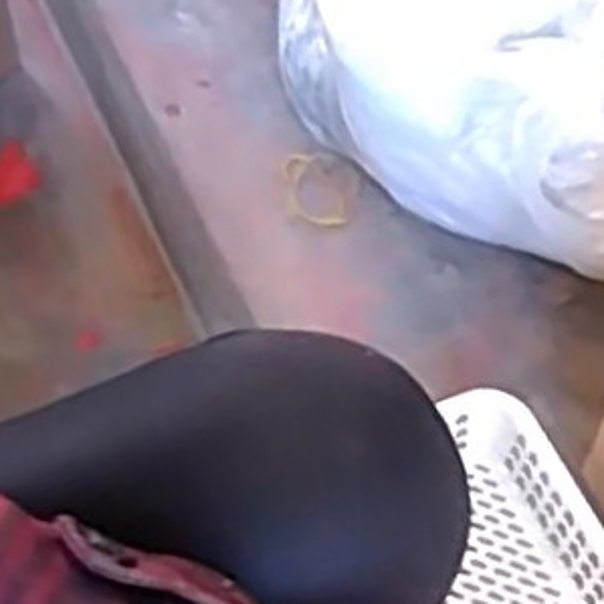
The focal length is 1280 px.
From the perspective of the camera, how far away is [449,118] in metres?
0.674

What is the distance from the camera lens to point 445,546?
1.468ft

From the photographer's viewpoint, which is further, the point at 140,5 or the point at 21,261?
the point at 21,261

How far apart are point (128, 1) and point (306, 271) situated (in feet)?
0.876

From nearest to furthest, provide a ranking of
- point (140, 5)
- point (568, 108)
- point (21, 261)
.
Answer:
point (568, 108) → point (140, 5) → point (21, 261)

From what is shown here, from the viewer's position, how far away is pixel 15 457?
438 mm

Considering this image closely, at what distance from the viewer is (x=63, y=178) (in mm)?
1040

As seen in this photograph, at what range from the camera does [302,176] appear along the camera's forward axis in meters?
0.797

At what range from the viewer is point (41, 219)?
3.359 feet

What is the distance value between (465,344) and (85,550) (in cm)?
39.7

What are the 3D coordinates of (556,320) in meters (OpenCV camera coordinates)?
(0.147, 0.010, 0.748)

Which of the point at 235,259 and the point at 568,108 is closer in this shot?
the point at 568,108

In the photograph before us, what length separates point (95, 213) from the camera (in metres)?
1.019

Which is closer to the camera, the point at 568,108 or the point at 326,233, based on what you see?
the point at 568,108

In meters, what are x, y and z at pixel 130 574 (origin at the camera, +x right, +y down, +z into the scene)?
(-0.048, 0.076, 0.367)

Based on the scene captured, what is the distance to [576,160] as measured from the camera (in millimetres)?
644

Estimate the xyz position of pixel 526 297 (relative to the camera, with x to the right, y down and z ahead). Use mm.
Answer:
(131, -3, 754)

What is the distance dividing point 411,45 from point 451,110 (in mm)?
42

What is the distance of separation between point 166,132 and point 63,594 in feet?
1.646

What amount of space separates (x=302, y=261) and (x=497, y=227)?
12.3cm

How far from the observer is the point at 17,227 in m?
1.018

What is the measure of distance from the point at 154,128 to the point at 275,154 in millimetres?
86

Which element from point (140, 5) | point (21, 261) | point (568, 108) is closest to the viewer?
point (568, 108)
